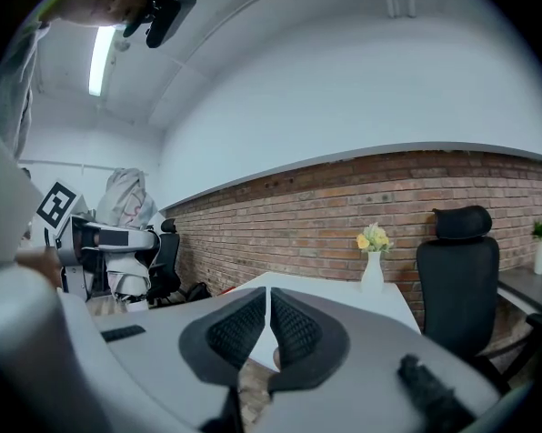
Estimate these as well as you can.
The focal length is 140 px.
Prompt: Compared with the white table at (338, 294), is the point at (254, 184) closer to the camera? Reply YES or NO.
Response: NO

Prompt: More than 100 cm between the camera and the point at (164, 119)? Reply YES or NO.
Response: YES

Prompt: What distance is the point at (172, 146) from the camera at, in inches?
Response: 75.6 in

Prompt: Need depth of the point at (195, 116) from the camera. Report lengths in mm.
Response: 1513 mm

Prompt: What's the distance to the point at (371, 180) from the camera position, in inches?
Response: 25.3 in

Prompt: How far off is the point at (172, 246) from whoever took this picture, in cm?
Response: 140.9 cm

